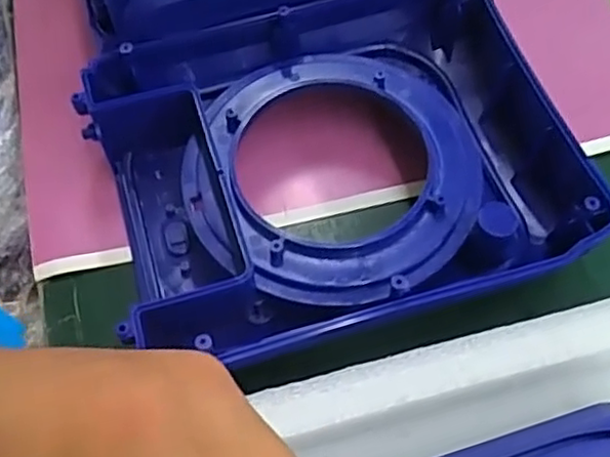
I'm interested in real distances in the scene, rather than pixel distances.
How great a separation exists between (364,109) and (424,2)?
0.07 meters

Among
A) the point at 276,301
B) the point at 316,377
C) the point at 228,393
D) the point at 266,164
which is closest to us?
the point at 228,393

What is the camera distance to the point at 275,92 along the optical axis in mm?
361

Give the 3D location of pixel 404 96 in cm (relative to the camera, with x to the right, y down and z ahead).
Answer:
(5.2, -6.9, 36.1)

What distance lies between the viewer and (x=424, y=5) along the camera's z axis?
0.38m

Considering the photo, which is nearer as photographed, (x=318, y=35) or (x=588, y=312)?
(x=588, y=312)

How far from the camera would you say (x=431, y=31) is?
394 mm

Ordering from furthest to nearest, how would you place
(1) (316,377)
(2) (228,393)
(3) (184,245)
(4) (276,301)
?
(3) (184,245)
(4) (276,301)
(1) (316,377)
(2) (228,393)

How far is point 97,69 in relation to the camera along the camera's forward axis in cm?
35.2

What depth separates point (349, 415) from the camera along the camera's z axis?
0.27 metres

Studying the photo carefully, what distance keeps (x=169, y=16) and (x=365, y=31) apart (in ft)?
0.37

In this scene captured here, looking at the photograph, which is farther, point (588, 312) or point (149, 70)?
point (149, 70)

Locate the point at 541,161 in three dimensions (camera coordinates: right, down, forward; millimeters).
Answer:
(122, -35, 356)

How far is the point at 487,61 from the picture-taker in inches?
15.26

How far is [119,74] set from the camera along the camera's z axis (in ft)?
1.17

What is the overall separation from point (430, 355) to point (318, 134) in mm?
150

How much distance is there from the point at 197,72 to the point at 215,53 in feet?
0.05

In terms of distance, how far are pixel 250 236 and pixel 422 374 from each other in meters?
0.10

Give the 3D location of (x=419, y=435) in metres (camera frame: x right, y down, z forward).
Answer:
(0.049, 0.089, 0.293)

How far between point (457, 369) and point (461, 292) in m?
0.03

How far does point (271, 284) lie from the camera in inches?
12.35

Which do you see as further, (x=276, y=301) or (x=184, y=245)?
(x=184, y=245)

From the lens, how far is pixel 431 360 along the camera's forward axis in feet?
0.94
